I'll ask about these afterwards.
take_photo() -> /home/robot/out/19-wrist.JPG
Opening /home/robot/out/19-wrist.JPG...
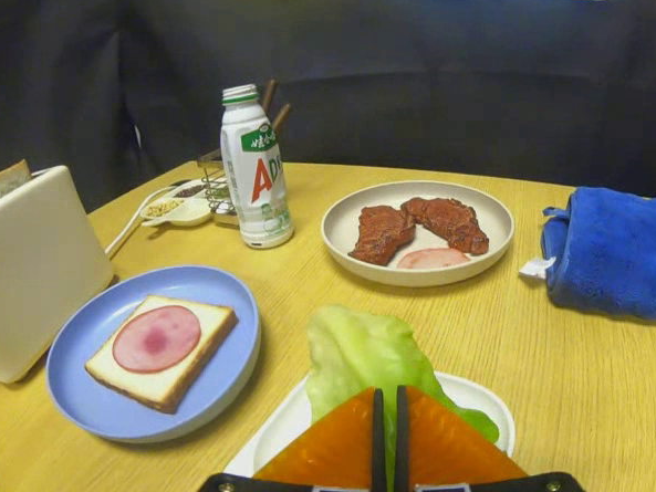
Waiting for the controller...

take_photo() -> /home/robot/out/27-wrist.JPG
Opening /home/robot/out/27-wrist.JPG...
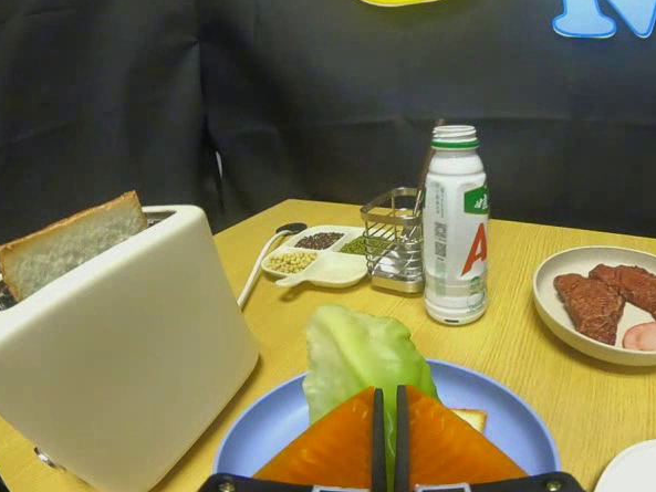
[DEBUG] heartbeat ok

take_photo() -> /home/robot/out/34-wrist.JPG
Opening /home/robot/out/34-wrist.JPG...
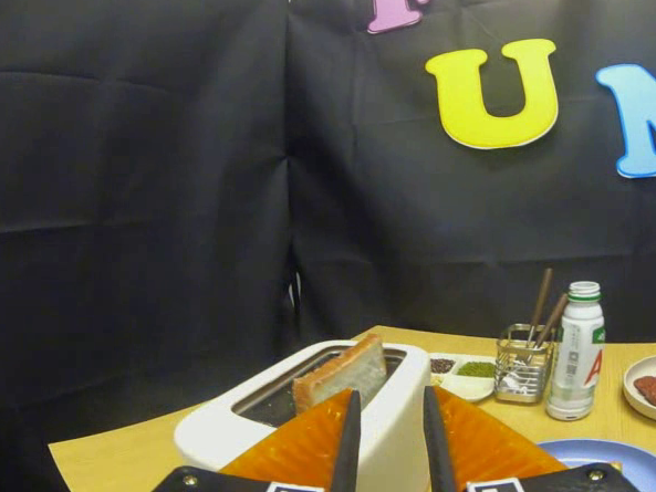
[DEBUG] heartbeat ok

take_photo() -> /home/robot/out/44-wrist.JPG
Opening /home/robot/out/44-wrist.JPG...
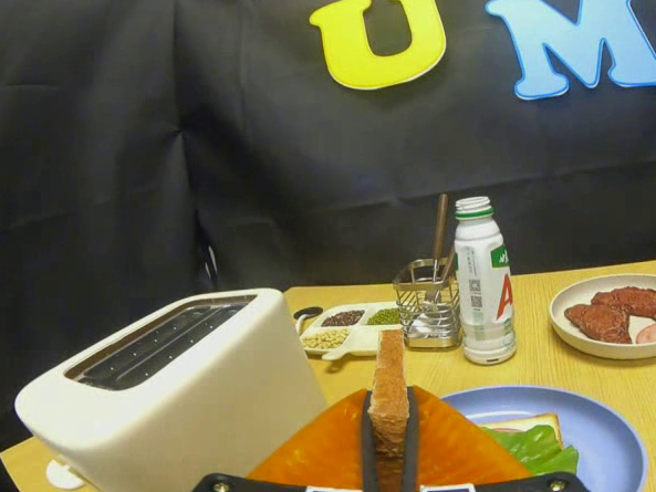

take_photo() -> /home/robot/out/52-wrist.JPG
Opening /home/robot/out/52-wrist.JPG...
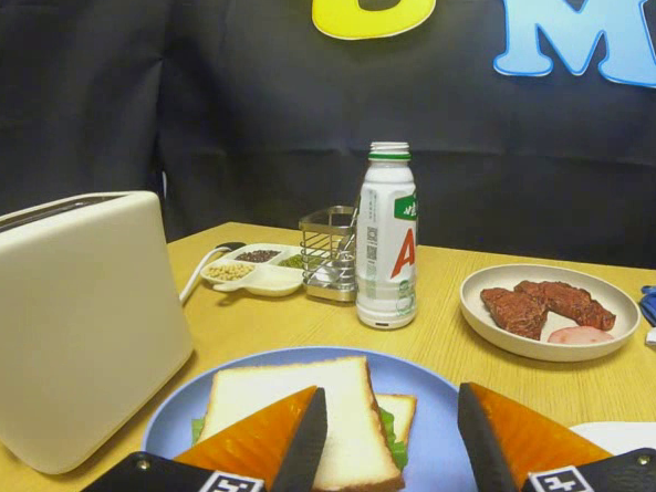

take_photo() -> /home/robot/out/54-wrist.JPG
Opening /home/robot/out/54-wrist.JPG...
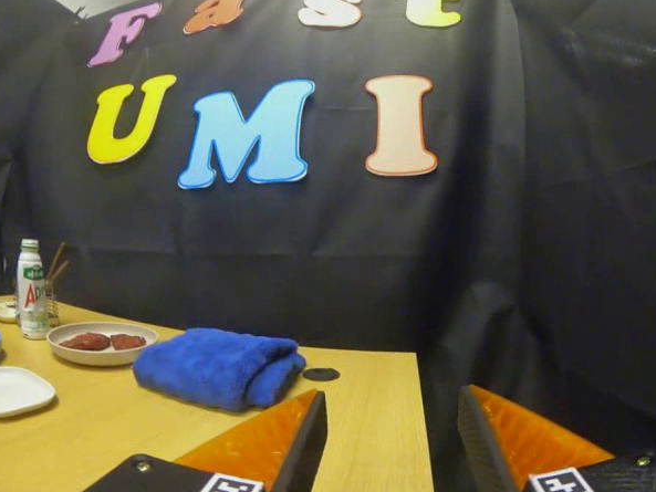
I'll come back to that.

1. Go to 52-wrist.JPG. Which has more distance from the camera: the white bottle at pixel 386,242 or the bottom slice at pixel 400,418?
The white bottle.
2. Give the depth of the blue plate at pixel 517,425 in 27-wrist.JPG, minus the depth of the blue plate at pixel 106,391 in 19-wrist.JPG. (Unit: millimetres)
-54 mm.
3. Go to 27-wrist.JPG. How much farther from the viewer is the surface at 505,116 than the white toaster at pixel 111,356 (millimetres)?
About 361 mm.
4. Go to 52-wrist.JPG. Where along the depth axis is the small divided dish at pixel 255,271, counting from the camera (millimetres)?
About 495 mm.
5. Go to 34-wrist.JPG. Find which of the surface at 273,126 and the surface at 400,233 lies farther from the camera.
The surface at 273,126.
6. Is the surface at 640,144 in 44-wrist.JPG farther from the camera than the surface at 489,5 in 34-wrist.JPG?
Nope.
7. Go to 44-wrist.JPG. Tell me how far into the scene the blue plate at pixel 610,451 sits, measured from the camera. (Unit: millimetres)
About 160 mm.
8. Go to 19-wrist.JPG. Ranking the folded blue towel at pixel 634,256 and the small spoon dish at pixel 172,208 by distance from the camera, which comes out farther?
The small spoon dish.
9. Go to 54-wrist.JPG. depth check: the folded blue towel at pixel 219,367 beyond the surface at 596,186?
Nope.
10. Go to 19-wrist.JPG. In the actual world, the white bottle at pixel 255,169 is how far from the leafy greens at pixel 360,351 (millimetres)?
About 279 mm.
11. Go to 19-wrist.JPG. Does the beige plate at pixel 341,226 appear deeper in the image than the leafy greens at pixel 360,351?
Yep.
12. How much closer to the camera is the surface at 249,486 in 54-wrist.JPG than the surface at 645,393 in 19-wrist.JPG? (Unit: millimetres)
90 mm.
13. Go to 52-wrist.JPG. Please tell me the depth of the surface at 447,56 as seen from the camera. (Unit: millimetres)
About 583 mm.
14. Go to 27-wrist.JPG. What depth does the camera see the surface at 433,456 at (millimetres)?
About 84 mm.
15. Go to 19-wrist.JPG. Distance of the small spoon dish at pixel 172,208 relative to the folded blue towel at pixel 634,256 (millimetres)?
About 606 mm.
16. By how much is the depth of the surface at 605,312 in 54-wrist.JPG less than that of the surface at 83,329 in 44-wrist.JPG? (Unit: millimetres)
188 mm.
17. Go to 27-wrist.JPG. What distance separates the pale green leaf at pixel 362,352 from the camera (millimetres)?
About 155 mm.
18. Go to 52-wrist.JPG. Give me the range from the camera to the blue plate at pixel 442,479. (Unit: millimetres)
About 164 mm.
